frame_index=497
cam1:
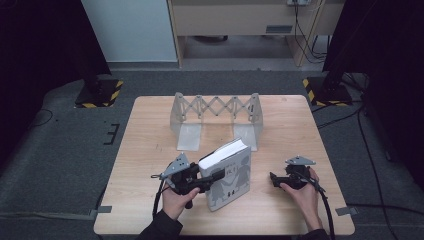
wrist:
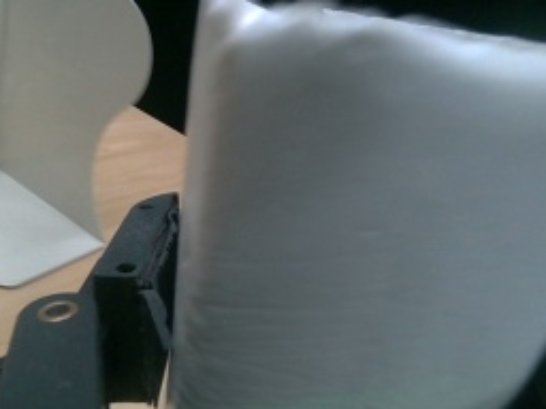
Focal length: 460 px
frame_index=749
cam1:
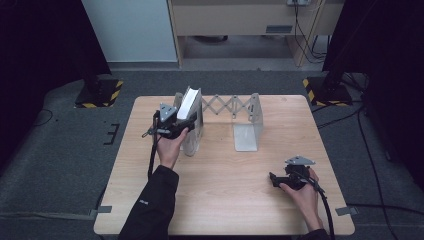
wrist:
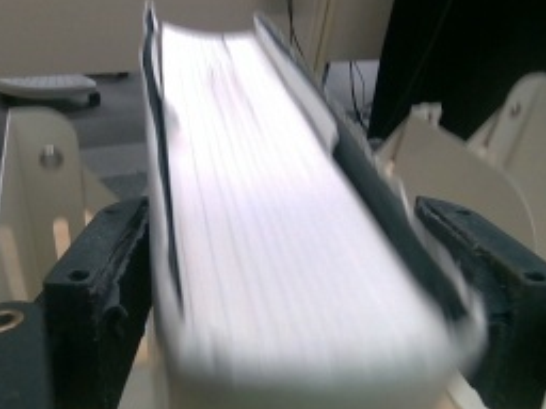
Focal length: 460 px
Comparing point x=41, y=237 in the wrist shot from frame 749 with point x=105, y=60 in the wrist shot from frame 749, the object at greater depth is point x=105, y=60 in the wrist shot from frame 749.
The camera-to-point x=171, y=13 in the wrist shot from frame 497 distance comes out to 1308 mm.
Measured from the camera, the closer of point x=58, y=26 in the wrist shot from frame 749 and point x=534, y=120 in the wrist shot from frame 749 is point x=534, y=120 in the wrist shot from frame 749.
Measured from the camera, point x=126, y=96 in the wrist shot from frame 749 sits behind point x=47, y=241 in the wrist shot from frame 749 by 1736 mm.
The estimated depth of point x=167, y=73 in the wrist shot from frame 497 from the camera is 1361 mm.
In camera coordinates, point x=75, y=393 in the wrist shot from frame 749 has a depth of 69 mm.
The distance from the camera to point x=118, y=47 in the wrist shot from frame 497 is 283 mm.
